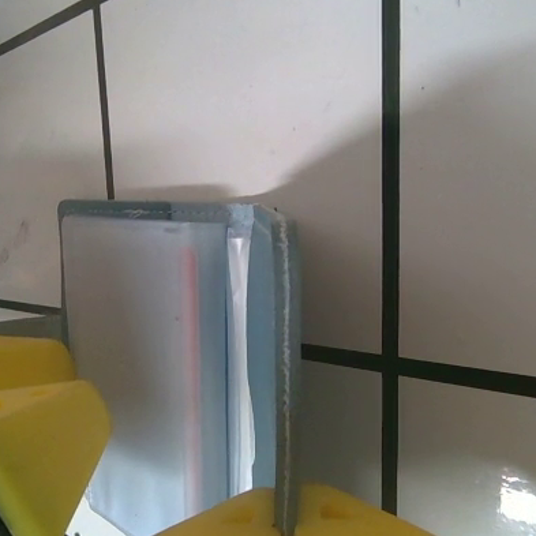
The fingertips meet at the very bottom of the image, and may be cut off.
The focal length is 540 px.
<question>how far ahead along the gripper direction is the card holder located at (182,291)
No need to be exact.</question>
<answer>2 inches</answer>
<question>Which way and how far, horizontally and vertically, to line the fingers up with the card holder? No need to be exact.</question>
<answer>left: 1 inch, up: 1 inch</answer>
